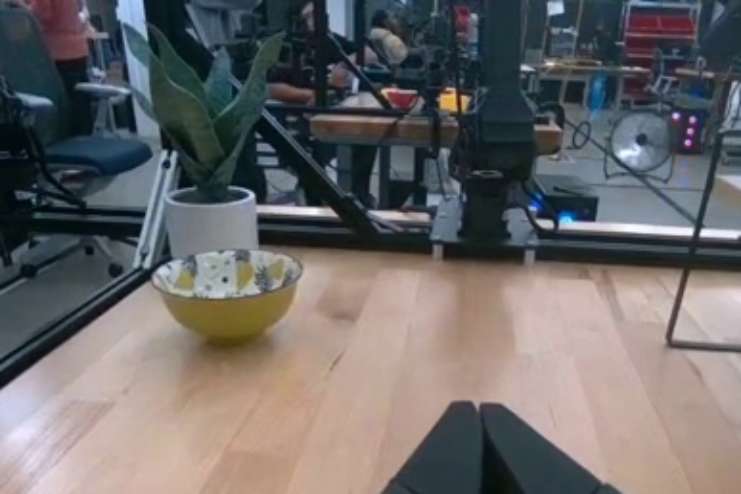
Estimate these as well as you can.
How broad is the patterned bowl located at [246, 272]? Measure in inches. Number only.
4.1

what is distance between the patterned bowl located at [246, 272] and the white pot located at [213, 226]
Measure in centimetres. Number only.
11.5

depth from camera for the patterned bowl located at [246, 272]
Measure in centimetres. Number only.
57.0

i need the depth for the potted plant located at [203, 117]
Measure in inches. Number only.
24.0

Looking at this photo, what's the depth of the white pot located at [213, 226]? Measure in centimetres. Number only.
65.1

